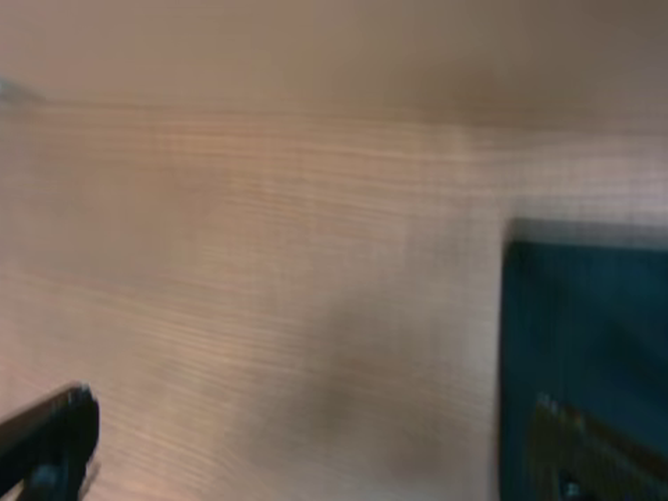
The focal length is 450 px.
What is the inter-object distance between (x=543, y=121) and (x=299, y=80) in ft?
0.44

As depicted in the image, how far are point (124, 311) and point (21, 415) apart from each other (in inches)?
10.38

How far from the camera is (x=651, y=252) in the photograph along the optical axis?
0.22 meters

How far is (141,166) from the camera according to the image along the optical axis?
0.35 metres

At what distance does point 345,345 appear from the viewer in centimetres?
25.8

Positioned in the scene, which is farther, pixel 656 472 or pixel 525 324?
pixel 525 324

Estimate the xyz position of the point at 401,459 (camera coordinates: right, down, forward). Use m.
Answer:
(0.034, 0.108, 0.233)

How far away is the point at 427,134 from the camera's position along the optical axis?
0.28 metres

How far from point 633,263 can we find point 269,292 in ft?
0.64

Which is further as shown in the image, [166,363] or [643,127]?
[166,363]

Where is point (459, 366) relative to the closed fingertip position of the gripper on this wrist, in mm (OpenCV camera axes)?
(70, 26, 141)

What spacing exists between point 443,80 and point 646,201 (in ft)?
0.38

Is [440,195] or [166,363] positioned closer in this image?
[440,195]

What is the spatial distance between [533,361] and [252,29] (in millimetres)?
212

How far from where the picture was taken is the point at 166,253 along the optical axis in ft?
1.05

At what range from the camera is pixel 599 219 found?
0.766ft

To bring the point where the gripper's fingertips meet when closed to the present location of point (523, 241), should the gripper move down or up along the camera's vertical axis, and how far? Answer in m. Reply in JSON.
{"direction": "up", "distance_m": 0.039}

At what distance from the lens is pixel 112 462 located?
0.29m

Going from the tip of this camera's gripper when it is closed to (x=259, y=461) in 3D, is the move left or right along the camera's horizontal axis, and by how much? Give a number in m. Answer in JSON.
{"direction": "left", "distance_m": 0.038}

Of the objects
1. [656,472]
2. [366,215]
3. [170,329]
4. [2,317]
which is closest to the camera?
[656,472]

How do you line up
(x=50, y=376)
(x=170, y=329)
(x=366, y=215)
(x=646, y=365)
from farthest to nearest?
(x=50, y=376)
(x=170, y=329)
(x=366, y=215)
(x=646, y=365)

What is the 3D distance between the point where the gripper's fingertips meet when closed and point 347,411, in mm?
163

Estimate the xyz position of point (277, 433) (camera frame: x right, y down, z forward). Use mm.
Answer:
(-33, 105, 258)

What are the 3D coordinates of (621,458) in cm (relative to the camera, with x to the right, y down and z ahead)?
(4.3, 3.1, 6.9)

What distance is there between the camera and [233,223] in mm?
307

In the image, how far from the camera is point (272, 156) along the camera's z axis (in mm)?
310

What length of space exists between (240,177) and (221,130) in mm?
44
